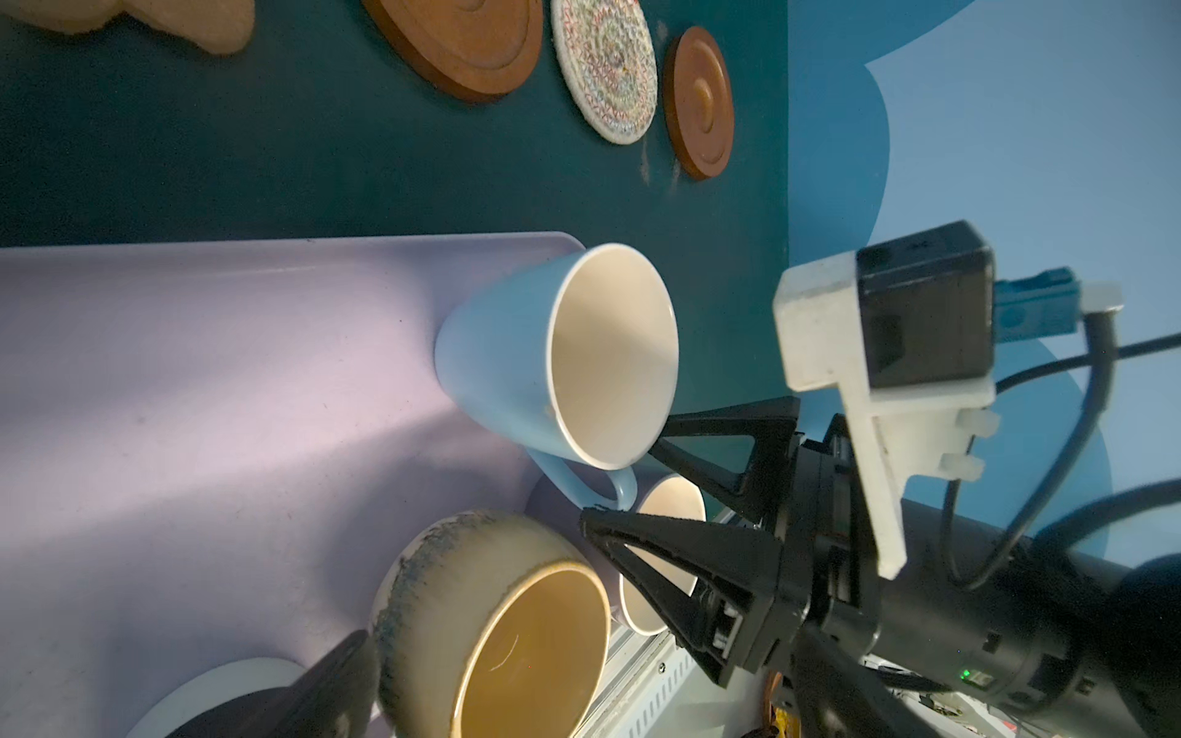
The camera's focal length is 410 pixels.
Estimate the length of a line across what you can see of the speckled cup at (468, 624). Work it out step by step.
True size ≈ 10.4 cm
Opposite edges: (371, 624), (609, 624)
Apparent size = 609 - 371 = 238 px
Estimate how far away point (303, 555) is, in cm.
17.9
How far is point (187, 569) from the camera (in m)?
0.15
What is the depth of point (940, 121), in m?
0.47
